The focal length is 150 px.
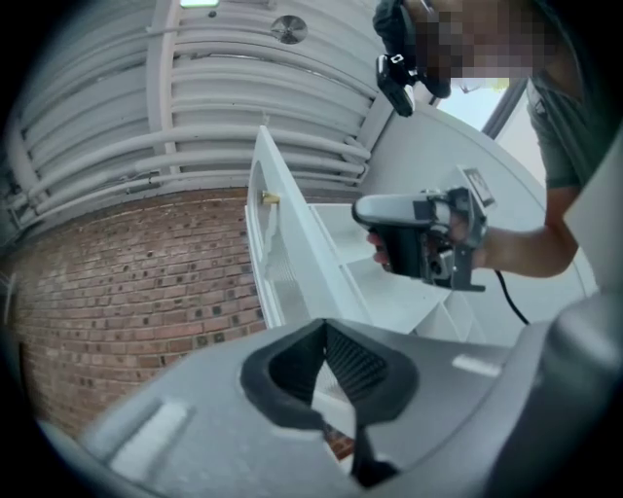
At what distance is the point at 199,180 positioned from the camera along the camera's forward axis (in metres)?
0.89

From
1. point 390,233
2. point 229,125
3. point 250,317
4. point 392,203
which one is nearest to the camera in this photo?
point 392,203

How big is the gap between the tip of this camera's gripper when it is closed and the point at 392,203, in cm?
11.8

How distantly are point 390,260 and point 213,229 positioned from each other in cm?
95.0

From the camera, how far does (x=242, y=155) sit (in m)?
0.86

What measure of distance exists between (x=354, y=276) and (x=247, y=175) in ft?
3.56

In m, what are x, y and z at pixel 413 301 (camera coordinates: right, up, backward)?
(0.522, -0.293, -0.680)

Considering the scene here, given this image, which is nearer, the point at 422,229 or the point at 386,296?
the point at 422,229

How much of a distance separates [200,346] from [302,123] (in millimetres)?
1773

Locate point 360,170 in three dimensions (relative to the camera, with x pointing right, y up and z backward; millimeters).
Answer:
(449, 770, -1350)

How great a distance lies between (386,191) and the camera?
135.7 cm

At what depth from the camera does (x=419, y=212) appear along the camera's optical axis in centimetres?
12.2

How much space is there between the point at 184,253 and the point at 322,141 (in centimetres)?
120.2

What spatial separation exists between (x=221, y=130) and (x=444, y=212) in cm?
114.1

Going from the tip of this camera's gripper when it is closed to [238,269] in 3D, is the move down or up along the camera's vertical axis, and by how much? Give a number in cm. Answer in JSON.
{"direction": "down", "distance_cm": 6.5}

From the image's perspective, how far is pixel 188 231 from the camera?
71.5 cm

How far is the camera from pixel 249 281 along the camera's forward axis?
0.68m

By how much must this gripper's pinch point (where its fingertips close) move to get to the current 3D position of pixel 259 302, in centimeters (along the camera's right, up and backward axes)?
(-27.2, -20.9, -52.4)

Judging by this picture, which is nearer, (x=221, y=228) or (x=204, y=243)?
(x=204, y=243)

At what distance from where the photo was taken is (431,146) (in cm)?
87.7

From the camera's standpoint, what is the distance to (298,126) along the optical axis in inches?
45.91

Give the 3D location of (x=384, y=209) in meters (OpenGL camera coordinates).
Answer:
(0.067, 0.036, -0.134)

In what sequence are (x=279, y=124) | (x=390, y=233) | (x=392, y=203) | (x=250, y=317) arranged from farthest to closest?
1. (x=279, y=124)
2. (x=250, y=317)
3. (x=390, y=233)
4. (x=392, y=203)

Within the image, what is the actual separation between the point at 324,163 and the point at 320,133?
18.74 inches

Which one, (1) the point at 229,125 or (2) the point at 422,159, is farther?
(2) the point at 422,159

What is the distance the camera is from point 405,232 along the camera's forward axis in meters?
0.15

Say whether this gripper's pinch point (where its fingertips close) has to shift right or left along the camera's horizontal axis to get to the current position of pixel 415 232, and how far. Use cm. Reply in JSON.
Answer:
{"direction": "right", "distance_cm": 10.2}
